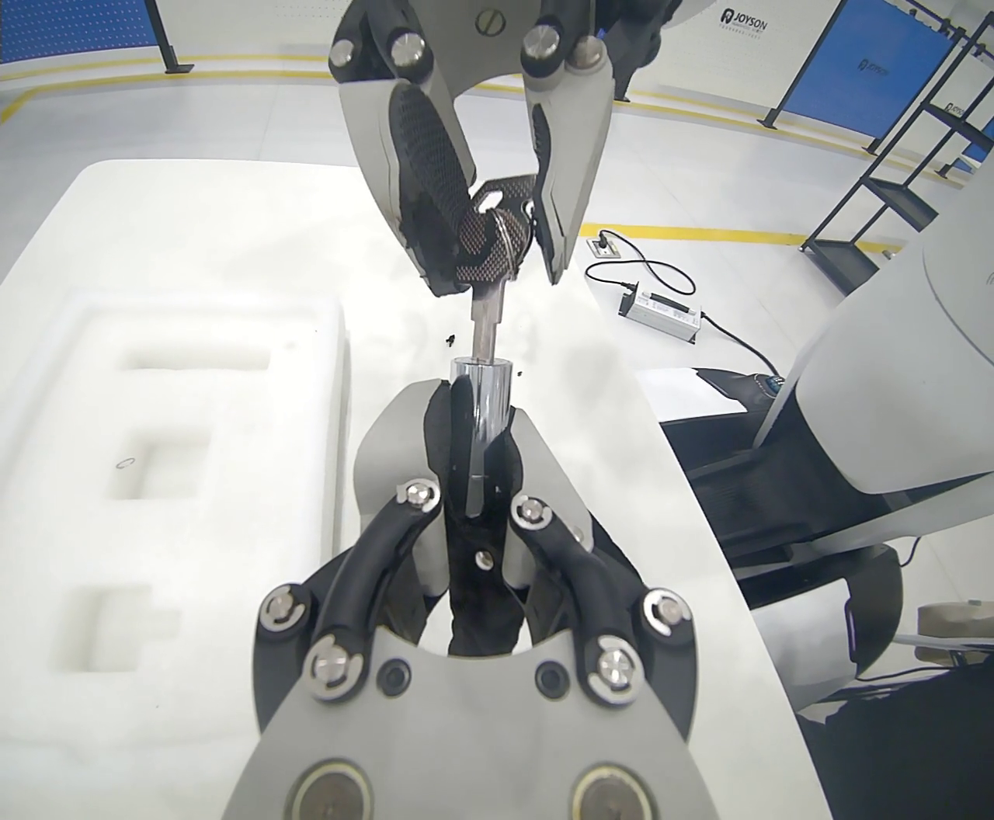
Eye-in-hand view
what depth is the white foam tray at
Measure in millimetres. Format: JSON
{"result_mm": 224}

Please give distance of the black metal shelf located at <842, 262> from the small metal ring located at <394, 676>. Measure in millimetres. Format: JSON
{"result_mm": 2540}

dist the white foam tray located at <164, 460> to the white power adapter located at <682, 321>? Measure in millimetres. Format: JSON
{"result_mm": 1476}

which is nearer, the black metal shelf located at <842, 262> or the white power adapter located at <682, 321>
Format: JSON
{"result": "white power adapter"}

